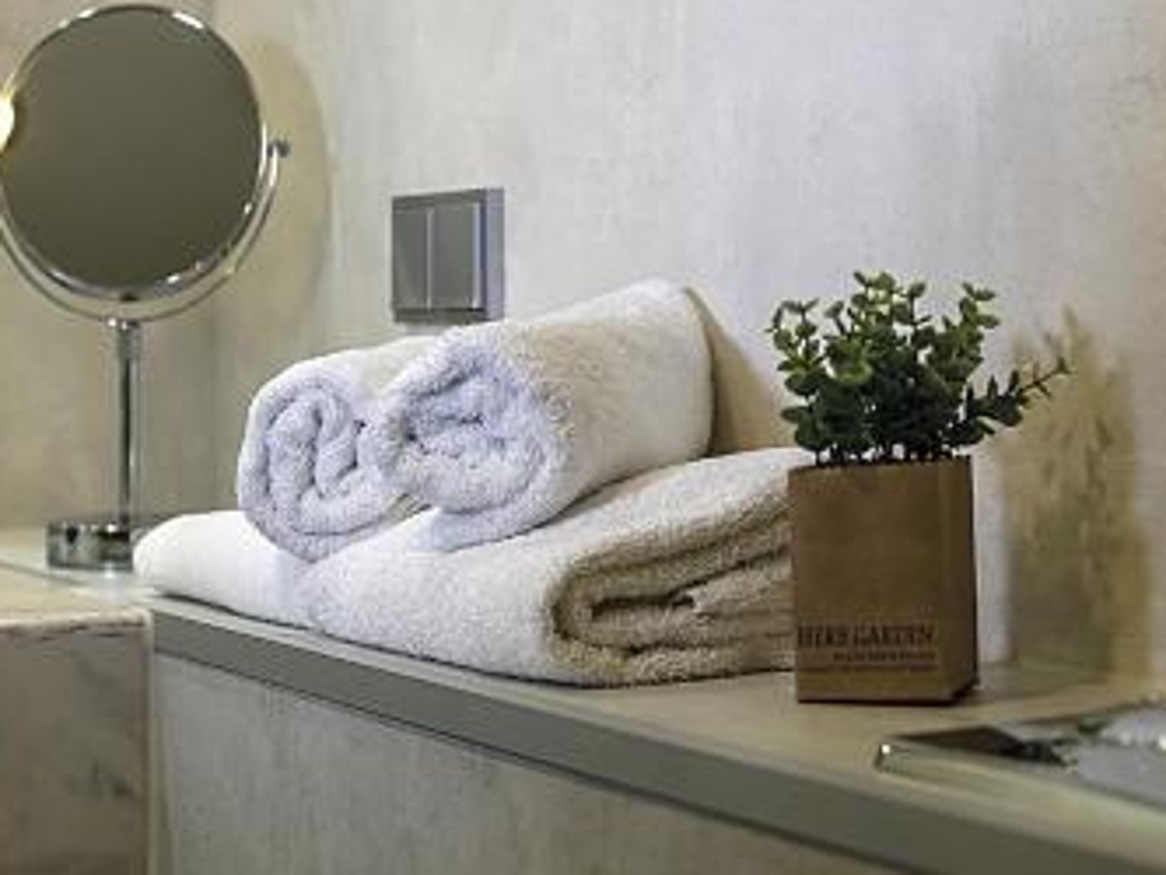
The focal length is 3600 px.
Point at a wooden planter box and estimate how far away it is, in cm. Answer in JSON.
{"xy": [884, 582], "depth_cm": 165.8}
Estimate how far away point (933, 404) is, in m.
1.677
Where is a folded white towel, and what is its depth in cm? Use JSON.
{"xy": [533, 586], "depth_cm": 171.8}
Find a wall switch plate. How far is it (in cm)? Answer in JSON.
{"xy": [446, 257], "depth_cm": 222.4}
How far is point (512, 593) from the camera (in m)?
1.726
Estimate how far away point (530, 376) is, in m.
1.785
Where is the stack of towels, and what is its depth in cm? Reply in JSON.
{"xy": [505, 505], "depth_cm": 179.9}
